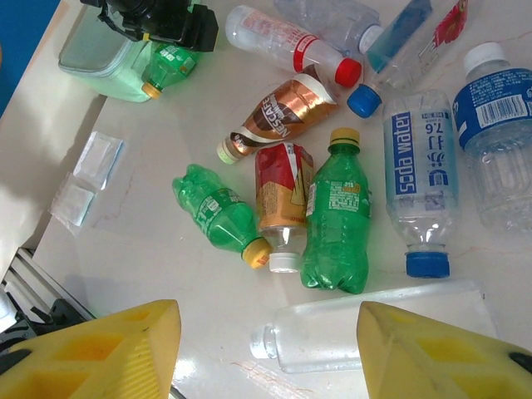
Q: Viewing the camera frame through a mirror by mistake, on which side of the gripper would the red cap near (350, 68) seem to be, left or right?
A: left
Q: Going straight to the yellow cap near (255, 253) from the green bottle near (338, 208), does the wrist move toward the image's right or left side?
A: left
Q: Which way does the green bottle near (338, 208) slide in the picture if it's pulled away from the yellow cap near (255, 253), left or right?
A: right
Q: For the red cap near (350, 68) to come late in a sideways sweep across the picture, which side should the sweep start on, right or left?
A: left
